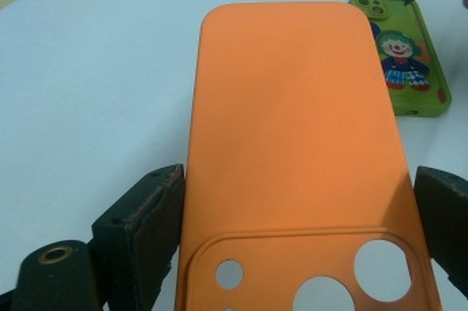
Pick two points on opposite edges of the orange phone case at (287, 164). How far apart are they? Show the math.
Real span ≈ 6.6 cm
Edges: (187, 164), (405, 164)
Span in the image = 405 − 187 = 218 px
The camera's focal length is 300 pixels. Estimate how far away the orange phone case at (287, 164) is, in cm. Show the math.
Depth = focal length × real span / span in the image = 300 × 6.6 / 218 = 9.1 cm
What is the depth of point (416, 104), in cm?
25.3
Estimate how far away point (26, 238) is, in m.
0.189
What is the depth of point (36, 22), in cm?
27.2
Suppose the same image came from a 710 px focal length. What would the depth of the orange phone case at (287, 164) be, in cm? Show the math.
Depth = focal length × real span / span in the image = 710 × 6.6 / 218 = 21.5 cm
